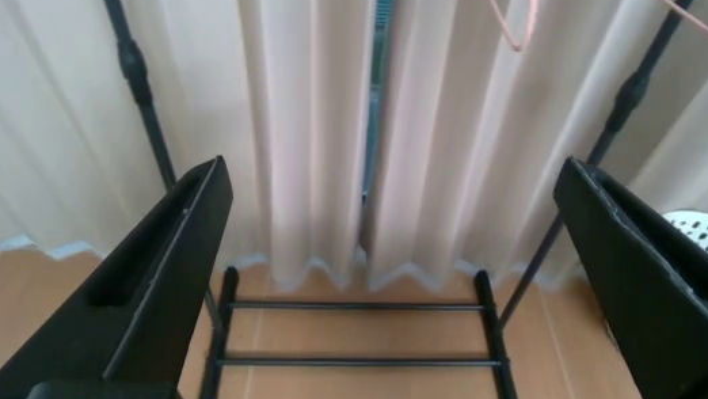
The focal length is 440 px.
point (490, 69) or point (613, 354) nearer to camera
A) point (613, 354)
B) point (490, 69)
B
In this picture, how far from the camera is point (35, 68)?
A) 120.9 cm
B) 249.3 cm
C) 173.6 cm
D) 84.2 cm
D
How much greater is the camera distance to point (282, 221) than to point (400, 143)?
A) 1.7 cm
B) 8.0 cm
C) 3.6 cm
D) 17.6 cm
D
